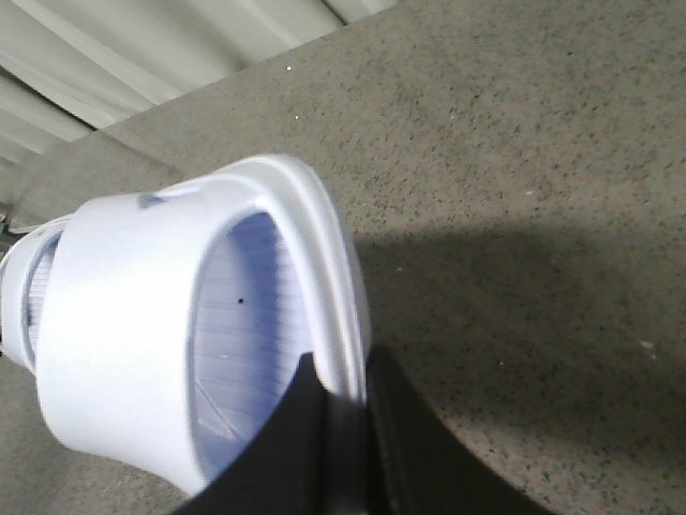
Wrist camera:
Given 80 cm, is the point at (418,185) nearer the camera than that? yes
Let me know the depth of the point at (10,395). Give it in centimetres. I'd estimate 66.5 cm.
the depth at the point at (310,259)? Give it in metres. Somewhere near 0.106 m.
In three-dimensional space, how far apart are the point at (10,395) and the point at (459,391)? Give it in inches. Just about 24.7 in.
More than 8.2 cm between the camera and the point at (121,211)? yes
